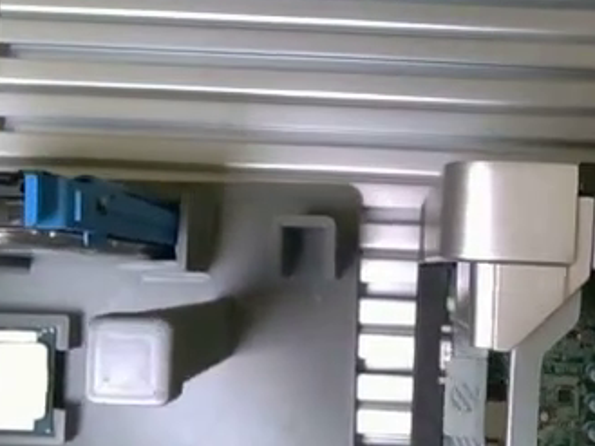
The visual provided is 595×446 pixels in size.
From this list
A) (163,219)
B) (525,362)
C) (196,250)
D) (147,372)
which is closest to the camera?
(525,362)

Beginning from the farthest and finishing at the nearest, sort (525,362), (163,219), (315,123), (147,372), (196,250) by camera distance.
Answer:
(315,123)
(196,250)
(163,219)
(147,372)
(525,362)

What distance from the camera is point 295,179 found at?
0.381 meters

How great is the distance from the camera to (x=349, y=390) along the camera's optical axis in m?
0.365

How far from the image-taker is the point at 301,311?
1.216ft

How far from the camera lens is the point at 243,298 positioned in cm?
37.5

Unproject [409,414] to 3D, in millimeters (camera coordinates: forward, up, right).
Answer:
(364, -100, 59)

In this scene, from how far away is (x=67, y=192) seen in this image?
23.3 cm

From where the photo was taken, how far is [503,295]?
0.656 ft

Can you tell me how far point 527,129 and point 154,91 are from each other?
0.200 meters

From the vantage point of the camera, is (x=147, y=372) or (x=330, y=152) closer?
(x=147, y=372)

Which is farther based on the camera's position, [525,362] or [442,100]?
[442,100]

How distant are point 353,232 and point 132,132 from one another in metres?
0.129

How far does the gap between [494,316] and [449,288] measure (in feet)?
0.463

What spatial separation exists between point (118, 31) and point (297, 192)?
131 millimetres

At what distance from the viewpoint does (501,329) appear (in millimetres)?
200

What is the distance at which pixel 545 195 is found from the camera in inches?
7.75

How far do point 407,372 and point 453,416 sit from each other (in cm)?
15.6

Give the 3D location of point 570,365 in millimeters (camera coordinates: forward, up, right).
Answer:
(337, -71, 135)

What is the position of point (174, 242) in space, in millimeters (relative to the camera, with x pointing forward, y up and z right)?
(345, -10, -57)

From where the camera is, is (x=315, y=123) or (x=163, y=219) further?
(x=315, y=123)

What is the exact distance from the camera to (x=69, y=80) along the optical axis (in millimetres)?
401
